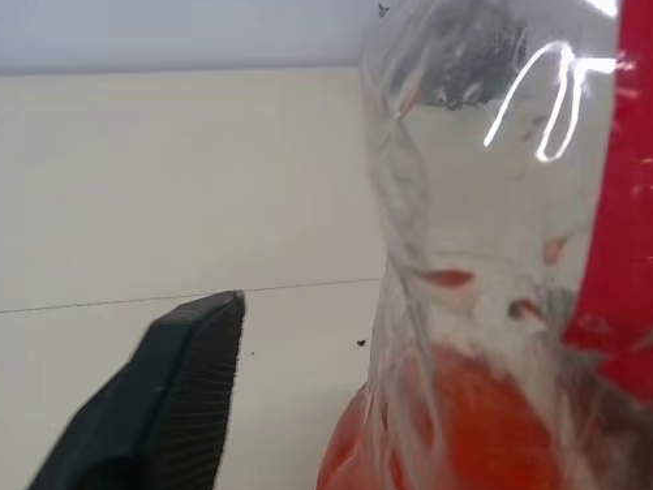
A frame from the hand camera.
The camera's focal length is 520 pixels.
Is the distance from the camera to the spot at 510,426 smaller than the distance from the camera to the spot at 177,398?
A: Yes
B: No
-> B
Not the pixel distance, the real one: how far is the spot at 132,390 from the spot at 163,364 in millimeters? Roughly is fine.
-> 5 mm
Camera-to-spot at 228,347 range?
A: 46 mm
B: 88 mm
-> B
